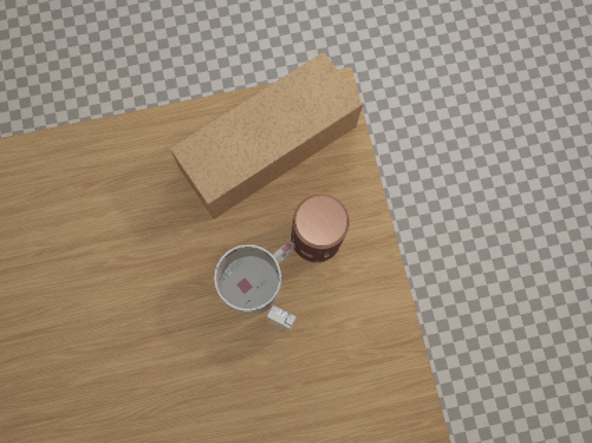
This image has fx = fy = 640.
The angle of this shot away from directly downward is 14 deg.
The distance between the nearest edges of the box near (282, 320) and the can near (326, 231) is 3.4 in.
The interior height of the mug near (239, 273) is 2.8 in.
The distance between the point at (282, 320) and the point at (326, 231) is 5.1 in.
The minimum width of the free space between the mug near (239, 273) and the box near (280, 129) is 2.7 in.
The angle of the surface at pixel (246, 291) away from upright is 90 deg.
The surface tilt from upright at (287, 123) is 90 deg.
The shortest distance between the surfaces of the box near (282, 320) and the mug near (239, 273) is 0.2 in.
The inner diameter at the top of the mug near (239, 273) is 3.3 in.
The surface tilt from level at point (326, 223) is 0 deg.
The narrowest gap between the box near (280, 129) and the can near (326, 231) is 2.8 in.
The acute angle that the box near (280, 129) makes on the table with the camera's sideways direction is 35 deg.
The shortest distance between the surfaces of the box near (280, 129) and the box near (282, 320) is 6.3 in.
